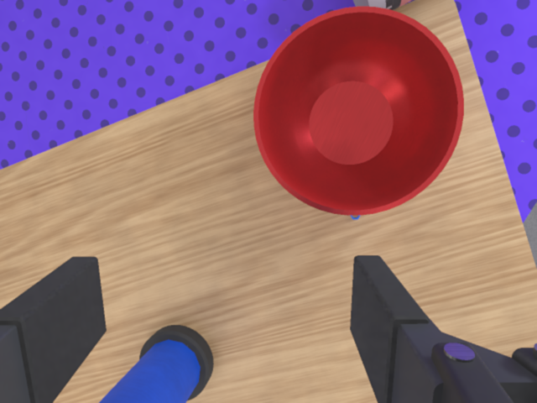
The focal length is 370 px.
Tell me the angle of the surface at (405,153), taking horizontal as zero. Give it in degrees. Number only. 45
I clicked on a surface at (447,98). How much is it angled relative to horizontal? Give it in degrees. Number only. 81
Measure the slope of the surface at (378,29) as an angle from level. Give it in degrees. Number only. 75
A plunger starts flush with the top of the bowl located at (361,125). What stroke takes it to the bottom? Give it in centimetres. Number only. 7.2
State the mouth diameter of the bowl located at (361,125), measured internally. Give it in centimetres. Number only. 16.7
